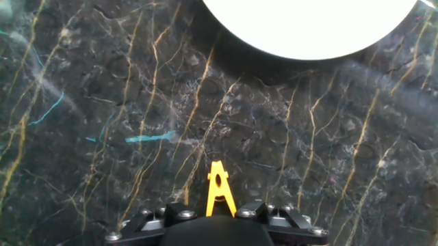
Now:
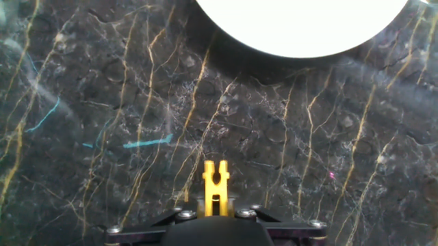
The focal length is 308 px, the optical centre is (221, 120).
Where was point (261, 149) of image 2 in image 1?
[262, 150]
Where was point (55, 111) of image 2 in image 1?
[58, 106]
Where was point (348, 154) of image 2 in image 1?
[349, 158]
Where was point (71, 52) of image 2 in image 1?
[76, 48]
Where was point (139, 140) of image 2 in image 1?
[141, 137]
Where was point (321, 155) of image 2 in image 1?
[322, 158]
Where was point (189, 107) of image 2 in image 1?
[192, 106]
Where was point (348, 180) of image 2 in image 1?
[348, 184]
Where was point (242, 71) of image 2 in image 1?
[246, 71]
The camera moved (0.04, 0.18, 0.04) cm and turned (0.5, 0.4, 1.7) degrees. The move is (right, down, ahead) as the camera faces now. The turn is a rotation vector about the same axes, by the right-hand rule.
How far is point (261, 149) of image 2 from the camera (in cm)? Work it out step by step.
Same point in image 1: (262, 150)
Lens distortion: small
With the camera's turn undone = (262, 150) rotated by (-0.5, -0.4, -1.7) degrees = (261, 151)
Shift in y = 151 − 149 = 2 px, too small to triangulate
Estimated depth ≈ 27.1 cm
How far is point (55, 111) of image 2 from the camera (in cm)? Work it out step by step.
Same point in image 1: (58, 106)
Lens distortion: small
With the camera's turn undone = (58, 106) rotated by (-0.5, -0.4, -1.7) degrees = (55, 114)
Shift in y = 114 − 111 = 3 px, too small to triangulate
Estimated depth ≈ 26.5 cm
